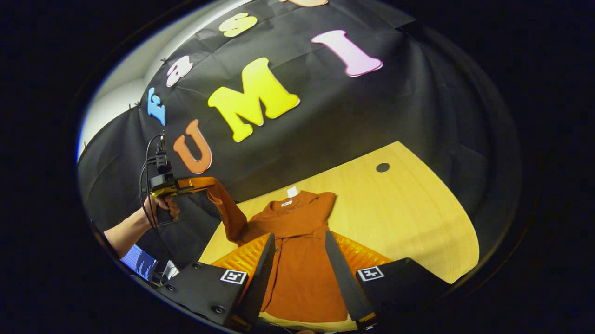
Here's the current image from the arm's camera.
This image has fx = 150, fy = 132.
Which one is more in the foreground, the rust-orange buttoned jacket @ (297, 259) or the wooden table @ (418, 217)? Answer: wooden table
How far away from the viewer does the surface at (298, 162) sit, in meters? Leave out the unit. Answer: 0.687
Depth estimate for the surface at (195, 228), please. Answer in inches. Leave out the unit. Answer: 38.1
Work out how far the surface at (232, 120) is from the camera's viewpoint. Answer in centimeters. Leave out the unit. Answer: 59.5
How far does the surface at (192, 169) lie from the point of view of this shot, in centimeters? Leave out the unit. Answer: 74.3
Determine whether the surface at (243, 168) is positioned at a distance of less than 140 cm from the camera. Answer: yep
